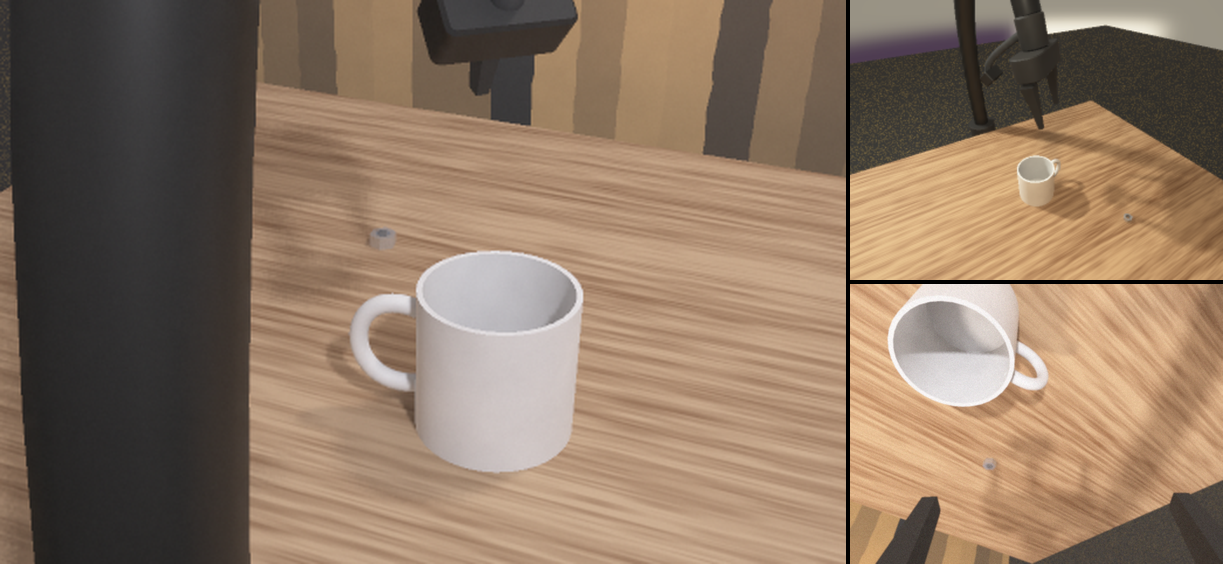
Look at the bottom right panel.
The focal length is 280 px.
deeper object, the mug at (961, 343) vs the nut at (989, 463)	nut
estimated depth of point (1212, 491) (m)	1.712
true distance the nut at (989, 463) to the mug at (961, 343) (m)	0.178
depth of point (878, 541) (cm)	55.9
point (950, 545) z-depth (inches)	25.8
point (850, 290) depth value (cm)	24.0
